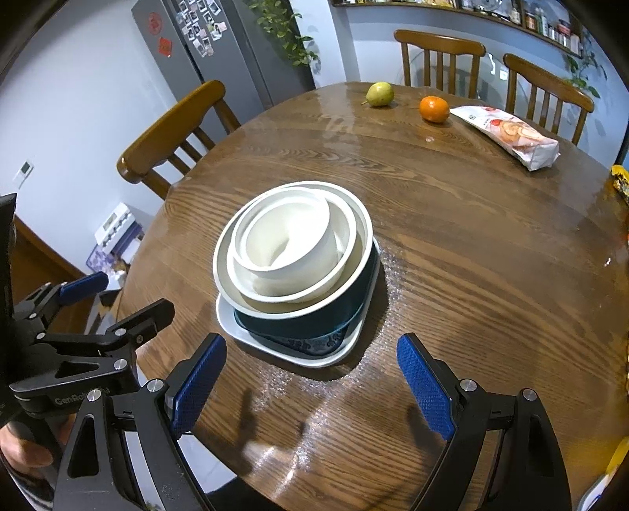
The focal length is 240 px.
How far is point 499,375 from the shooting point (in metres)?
0.159

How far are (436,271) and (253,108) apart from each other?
1.326 metres

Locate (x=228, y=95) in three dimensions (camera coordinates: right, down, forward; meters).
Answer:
(-0.479, -0.998, 1.073)

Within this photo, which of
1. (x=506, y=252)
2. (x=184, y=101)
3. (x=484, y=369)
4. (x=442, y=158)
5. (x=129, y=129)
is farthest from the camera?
(x=129, y=129)

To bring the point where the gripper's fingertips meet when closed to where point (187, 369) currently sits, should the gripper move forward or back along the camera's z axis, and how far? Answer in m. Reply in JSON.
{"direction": "back", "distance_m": 0.048}

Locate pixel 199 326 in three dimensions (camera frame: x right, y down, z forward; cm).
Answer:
(-13.3, 6.7, 25.8)

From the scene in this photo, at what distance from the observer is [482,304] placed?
0.646ft

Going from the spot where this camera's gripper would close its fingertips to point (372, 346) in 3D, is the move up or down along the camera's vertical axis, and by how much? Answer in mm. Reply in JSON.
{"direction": "down", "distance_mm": 33}

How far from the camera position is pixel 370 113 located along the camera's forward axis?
420 mm

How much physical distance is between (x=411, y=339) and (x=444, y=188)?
0.848 ft

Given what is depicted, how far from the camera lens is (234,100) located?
1.094 metres

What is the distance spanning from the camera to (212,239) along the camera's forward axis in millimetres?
325

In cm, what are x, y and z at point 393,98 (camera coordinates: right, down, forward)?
(19.2, -40.3, 44.7)

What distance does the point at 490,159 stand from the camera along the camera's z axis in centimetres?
29.1

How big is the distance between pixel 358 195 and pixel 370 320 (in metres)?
0.167

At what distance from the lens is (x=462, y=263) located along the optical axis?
0.224m

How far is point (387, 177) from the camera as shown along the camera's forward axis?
31.0 centimetres

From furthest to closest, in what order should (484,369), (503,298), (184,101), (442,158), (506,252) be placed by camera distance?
(184,101)
(442,158)
(506,252)
(503,298)
(484,369)

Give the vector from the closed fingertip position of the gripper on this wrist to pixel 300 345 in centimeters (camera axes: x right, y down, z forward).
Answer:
(-1.2, 3.1, 7.8)

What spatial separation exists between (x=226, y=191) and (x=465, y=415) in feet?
1.371

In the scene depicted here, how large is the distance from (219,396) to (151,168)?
1.611 ft

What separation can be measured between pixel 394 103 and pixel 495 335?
0.512 meters

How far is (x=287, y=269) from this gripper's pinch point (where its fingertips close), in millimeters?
53

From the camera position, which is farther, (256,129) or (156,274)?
(256,129)

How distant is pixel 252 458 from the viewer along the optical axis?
0.172 m

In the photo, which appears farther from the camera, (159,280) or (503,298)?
(159,280)

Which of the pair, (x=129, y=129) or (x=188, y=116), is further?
(x=129, y=129)
